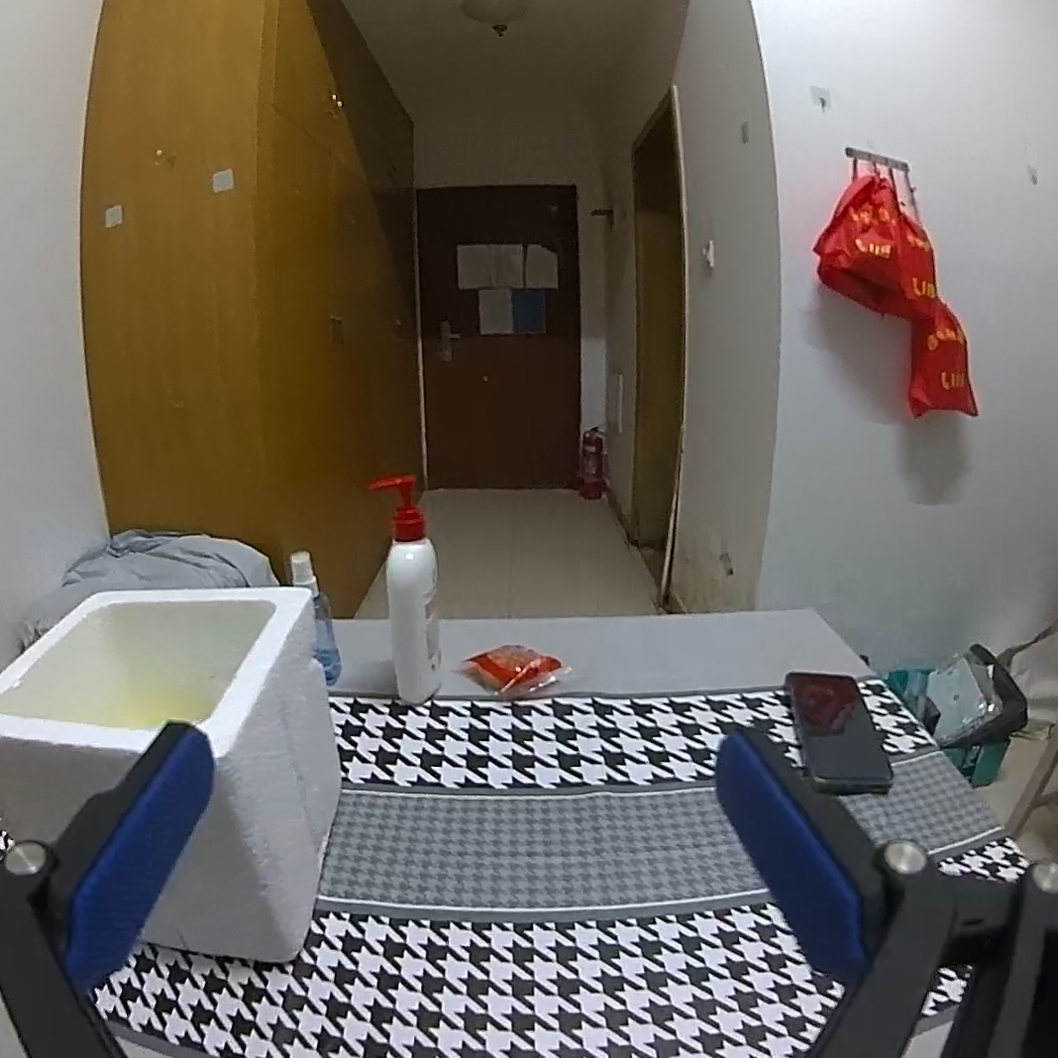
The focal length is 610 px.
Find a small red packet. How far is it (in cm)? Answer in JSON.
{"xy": [508, 668], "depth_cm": 54.7}
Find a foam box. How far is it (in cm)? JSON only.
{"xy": [56, 730], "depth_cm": 22.9}
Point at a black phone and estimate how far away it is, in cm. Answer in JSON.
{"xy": [844, 757], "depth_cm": 39.5}
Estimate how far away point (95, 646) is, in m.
0.36
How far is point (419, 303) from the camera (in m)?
3.71
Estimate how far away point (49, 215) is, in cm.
117.0
